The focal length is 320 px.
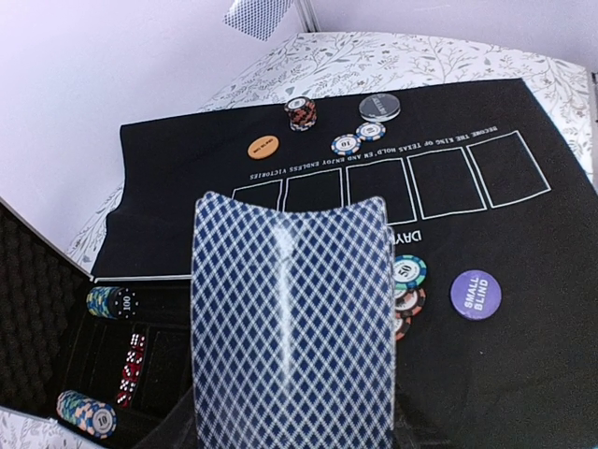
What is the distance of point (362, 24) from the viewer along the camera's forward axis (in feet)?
2.234

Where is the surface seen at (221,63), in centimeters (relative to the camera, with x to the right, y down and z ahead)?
(-16.8, -35.3, 64.5)

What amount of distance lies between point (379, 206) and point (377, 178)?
28.2 cm

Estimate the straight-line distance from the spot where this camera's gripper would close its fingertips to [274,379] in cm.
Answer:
2.7

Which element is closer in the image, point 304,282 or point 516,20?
point 304,282

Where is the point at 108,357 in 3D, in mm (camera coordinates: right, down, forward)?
(-227, 165, 314)

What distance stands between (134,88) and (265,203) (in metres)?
0.379

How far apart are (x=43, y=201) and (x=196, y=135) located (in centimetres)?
31.2

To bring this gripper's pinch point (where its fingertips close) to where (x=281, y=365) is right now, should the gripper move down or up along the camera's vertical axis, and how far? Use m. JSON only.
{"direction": "up", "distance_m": 0.017}

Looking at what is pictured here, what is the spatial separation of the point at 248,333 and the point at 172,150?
0.510 meters

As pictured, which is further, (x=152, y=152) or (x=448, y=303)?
(x=152, y=152)

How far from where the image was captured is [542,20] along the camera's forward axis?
0.396m

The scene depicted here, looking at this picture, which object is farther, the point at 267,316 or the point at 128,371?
the point at 128,371

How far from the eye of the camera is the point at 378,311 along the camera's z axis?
77 mm

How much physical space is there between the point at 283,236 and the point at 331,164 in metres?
0.323

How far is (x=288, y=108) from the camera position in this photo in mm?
446

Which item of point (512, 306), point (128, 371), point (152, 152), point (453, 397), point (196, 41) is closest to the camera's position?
point (453, 397)

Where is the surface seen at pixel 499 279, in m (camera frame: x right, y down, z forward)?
(0.180, 0.052, 0.241)

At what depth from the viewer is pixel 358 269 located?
0.082 metres

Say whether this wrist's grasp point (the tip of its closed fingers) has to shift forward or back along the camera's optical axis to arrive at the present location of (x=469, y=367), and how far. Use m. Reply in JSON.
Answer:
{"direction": "forward", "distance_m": 0.116}

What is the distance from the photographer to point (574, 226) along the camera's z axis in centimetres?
22.7

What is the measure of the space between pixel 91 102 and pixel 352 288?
590 mm

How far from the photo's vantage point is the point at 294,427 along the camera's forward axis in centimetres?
6.6

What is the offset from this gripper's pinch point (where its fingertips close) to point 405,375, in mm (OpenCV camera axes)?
(86, 73, 132)

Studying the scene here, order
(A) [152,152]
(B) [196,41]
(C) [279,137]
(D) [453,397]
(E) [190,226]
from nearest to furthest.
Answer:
(D) [453,397] → (E) [190,226] → (C) [279,137] → (A) [152,152] → (B) [196,41]

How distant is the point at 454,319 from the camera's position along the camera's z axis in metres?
0.237

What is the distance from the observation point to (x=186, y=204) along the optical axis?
441 millimetres
